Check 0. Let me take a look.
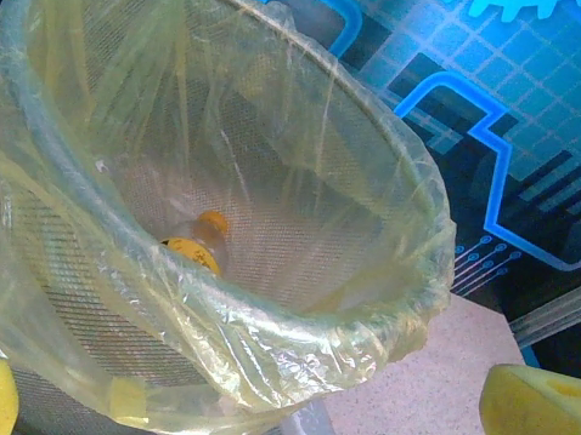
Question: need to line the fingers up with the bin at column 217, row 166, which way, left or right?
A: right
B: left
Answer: B

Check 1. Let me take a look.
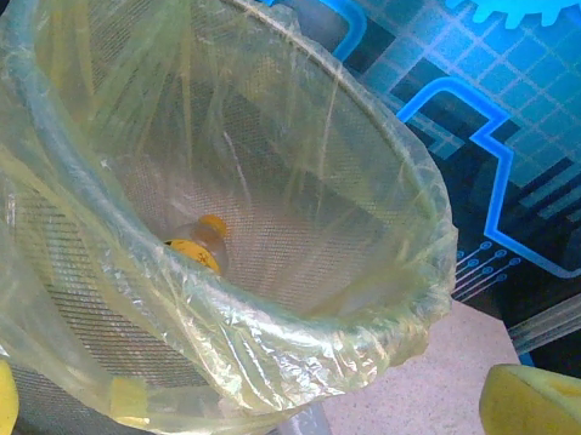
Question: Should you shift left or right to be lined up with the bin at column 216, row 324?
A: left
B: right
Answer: A

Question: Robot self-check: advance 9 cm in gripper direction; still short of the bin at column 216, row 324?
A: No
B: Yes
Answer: A

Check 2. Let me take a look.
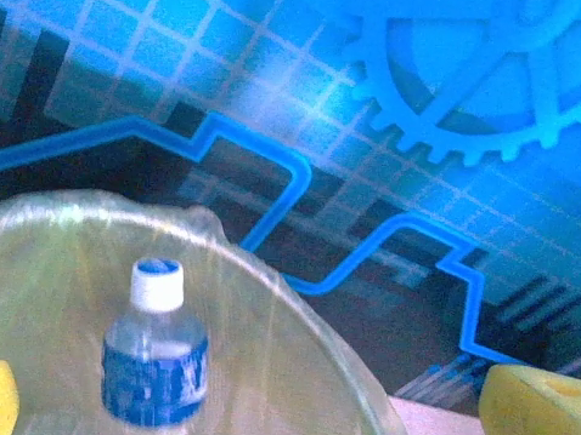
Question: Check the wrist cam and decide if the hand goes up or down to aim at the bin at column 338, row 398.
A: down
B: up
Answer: A

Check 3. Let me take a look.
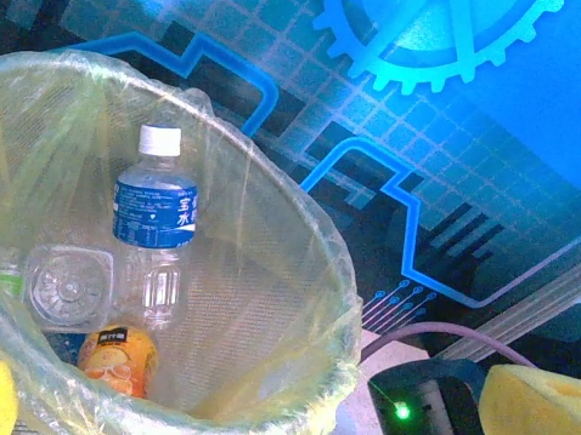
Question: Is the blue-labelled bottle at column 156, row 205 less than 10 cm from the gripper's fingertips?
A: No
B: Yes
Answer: A

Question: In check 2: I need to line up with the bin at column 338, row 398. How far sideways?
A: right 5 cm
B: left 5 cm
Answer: A

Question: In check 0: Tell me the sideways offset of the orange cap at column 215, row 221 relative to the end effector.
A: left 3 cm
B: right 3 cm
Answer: A

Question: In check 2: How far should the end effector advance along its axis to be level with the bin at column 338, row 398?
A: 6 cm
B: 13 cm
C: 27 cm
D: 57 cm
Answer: B

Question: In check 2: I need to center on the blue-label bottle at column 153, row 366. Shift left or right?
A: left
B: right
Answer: A

